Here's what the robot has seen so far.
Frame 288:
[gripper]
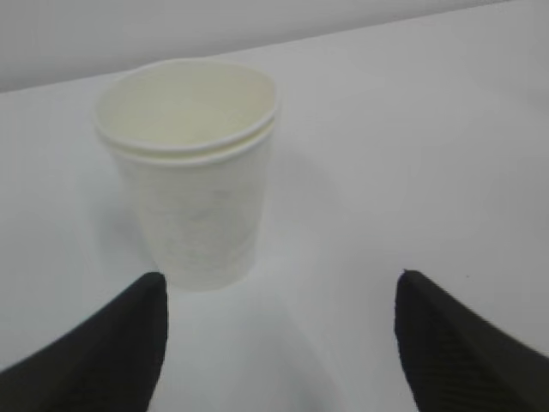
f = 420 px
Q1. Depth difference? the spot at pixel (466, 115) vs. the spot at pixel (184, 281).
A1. About 13.8 centimetres

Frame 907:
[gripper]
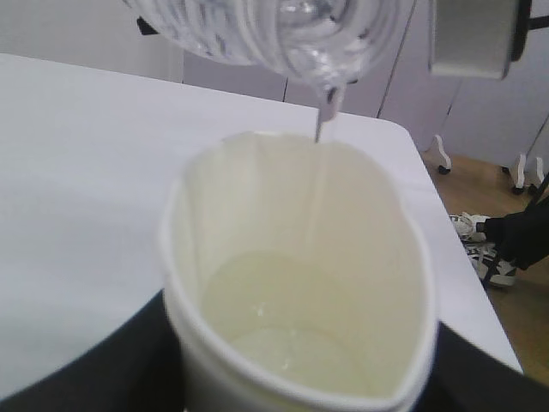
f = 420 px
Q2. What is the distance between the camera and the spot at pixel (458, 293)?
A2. About 28.1 centimetres

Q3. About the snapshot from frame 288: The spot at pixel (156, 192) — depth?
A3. About 15.5 centimetres

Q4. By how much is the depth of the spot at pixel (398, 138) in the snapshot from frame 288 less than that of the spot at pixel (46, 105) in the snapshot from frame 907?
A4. 11.4 centimetres

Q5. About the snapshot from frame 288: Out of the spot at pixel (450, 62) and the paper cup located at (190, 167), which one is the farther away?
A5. The spot at pixel (450, 62)

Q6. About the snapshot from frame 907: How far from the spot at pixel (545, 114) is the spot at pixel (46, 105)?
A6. About 214.9 centimetres

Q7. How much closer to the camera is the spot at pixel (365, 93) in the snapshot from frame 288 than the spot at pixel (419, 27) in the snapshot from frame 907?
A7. 131.2 centimetres

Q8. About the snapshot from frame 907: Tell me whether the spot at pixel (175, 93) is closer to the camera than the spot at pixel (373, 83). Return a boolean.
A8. True

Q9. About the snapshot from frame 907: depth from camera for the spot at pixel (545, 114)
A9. About 196.1 centimetres

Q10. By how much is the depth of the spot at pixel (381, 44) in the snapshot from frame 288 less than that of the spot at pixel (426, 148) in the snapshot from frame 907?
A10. 156.4 centimetres

